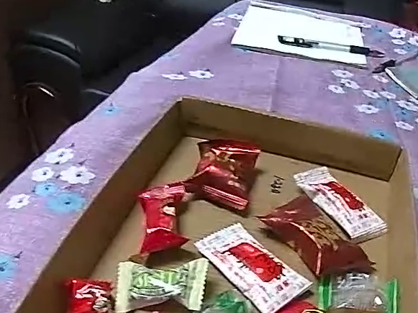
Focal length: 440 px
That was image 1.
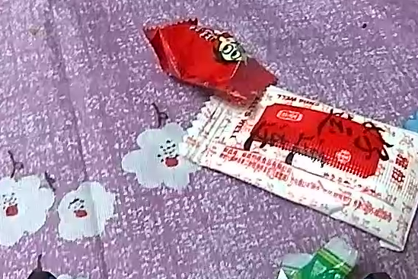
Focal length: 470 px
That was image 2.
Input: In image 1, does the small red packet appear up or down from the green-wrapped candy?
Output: up
